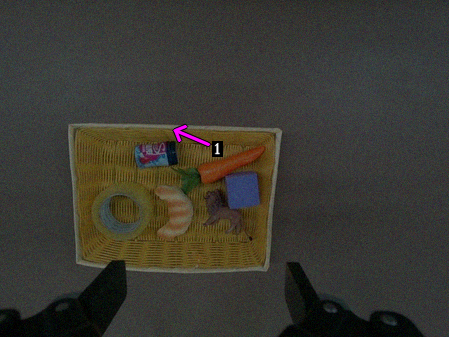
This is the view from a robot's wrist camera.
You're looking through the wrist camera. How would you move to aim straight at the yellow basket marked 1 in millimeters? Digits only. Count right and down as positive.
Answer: (-74, -92)
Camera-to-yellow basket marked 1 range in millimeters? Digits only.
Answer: 470
